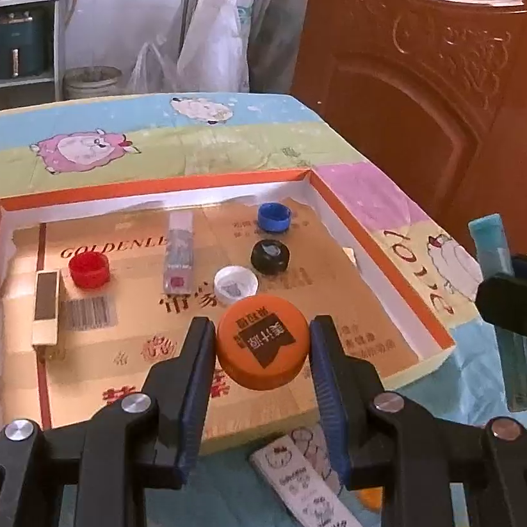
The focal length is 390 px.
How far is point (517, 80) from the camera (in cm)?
50.3
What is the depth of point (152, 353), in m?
0.23
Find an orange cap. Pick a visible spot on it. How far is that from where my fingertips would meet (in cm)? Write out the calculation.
Where the fingertips would meet: pixel (263, 328), depth ≈ 13.1 cm
Orange cap: pixel (262, 334), depth ≈ 11.7 cm
Forward = object depth - fingertip depth = 11.7 - 13.1 = -1.4 cm
Right of the fingertips ≈ 0.0 cm
Down from the fingertips ≈ -0.2 cm
Total distance = √(forward² + right² + down²) = √((-1.4)² + 0.0² + (-0.2)²) = 1.4 cm
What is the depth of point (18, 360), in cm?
20.4
